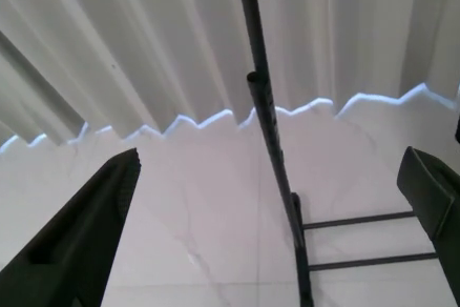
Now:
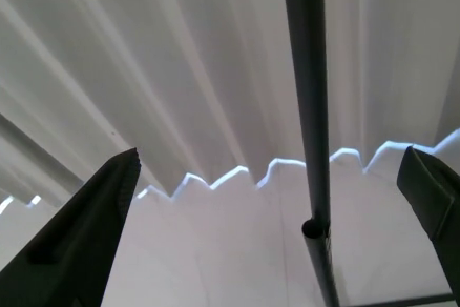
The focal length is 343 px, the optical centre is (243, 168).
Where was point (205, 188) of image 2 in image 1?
[194, 127]
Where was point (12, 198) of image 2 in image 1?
[16, 136]
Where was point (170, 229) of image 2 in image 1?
[160, 163]
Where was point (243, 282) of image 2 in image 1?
[221, 205]
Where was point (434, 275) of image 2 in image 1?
[388, 200]
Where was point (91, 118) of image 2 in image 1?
[94, 51]
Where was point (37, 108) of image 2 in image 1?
[46, 38]
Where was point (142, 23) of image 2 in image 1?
out of view
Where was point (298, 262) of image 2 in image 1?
[271, 190]
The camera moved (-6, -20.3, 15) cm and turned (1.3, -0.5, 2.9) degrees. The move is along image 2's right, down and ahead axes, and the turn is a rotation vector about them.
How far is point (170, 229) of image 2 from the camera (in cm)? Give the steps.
In image 1: (160, 163)
Lens distortion: small
With the camera's turn undone = (160, 163) rotated by (-1.3, 0.5, -2.9) degrees = (163, 175)
Disparity in y = 175 − 229 = -54 px
Pixels from centre = 175 − 168 = 7 px
Depth = (focal length × move down − pixels from centre × move ahead) / disparity = (343 × (-20.3) − 7 × 15) / (-54) = (-6962.9 − 105) / (-54) = -7067.9 / (-54) = 130.9 cm
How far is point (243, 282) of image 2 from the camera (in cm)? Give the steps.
In image 1: (221, 205)
Lens distortion: small
With the camera's turn undone = (221, 205) rotated by (-1.3, 0.5, -2.9) degrees = (226, 214)
Disparity in y = 214 − 282 = -68 px
Pixels from centre = 214 − 168 = 46 px
Depth = (focal length × move down − pixels from centre × move ahead) / disparity = (343 × (-20.3) − 46 × 15) / (-68) = (-6962.9 − 690) / (-68) = -7652.9 / (-68) = 112.5 cm
